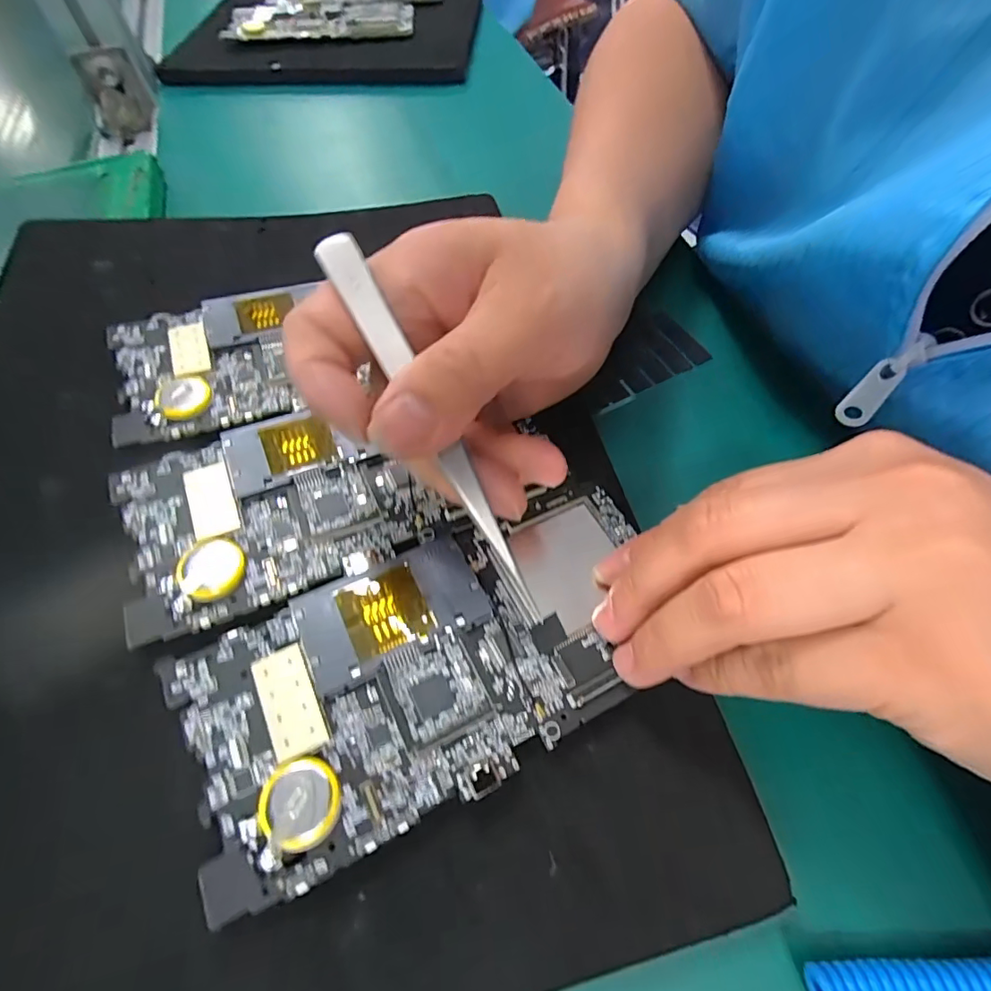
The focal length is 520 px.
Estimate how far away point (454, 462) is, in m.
0.148
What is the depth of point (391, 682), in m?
0.159
